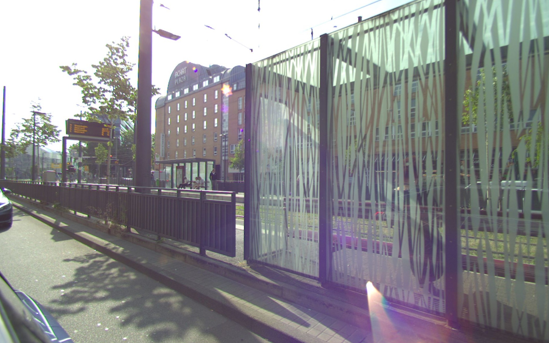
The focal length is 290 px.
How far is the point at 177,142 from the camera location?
68595 mm

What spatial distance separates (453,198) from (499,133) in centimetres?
55

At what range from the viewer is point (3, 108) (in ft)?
88.6

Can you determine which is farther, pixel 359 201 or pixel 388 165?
pixel 359 201

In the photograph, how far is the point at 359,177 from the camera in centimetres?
280

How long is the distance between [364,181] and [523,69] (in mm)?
1401

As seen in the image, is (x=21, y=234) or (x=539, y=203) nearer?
(x=539, y=203)

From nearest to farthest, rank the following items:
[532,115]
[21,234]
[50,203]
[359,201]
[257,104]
1. [532,115]
2. [359,201]
3. [257,104]
4. [21,234]
5. [50,203]

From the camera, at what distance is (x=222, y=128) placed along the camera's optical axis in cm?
5661

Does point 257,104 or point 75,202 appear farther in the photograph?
point 75,202

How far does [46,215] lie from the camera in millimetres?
10400

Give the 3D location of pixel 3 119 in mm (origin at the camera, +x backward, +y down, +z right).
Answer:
(-27014, -4755, -25330)

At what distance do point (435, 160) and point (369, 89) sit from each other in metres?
0.85

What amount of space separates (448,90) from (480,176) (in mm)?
693

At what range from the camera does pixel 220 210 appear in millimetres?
13639

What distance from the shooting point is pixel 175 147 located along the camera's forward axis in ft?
226

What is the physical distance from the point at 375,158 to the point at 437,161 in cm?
53

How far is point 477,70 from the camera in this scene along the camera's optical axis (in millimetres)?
2193

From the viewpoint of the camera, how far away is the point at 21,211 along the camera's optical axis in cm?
1261

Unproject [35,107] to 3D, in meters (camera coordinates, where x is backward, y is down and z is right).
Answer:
(-17.17, -3.71, -14.18)

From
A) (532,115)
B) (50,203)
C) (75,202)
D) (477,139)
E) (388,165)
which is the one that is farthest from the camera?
(50,203)

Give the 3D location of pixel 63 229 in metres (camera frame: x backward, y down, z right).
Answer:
(-7.69, 1.50, -5.60)

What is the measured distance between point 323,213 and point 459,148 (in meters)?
10.5
